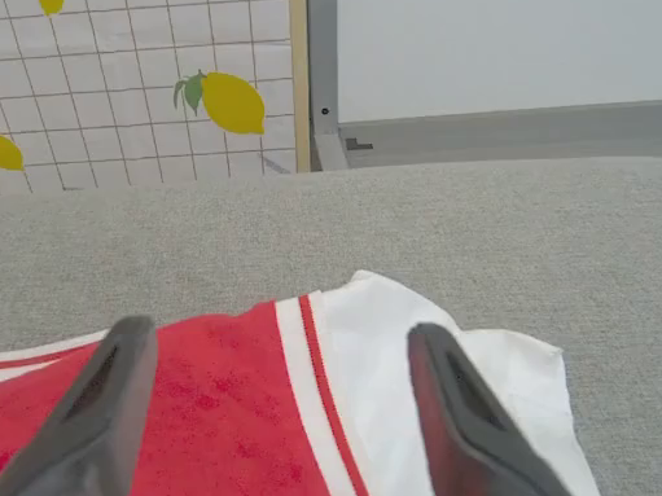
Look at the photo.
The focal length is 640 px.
<question>Which lies at a shorter distance from the camera: the surface at column 535, row 473 or the surface at column 643, row 365? Reply in plain English.</question>
<answer>The surface at column 535, row 473, it seems.</answer>
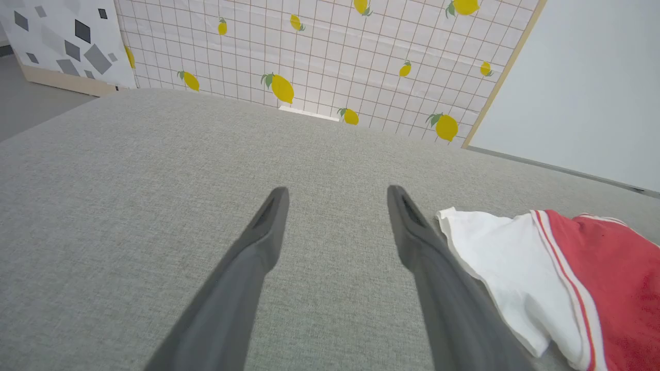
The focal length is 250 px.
<question>Which lies at a shorter distance from the camera: the lemon-patterned wall panel at column 309, row 51 or the white sleeve at column 495, row 257? Reply in plain English.</question>
<answer>The white sleeve, it seems.</answer>
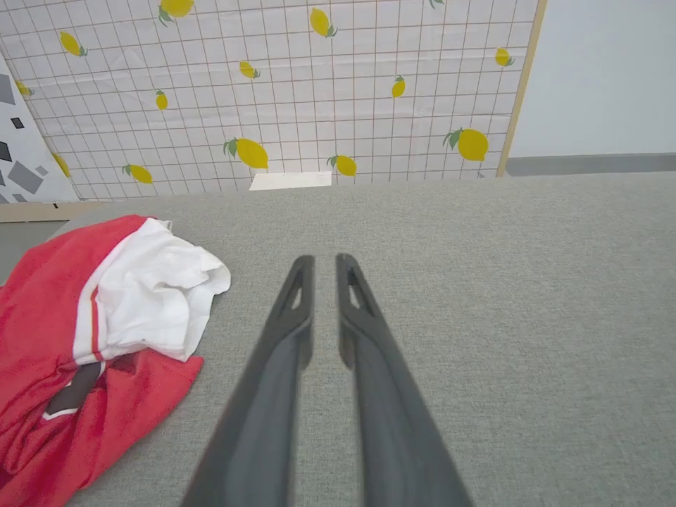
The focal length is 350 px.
<question>Which lies at a shorter distance from the camera: the garment at column 39, row 352 or the surface at column 120, row 278? Reply in plain English.</question>
<answer>The garment at column 39, row 352, it seems.</answer>
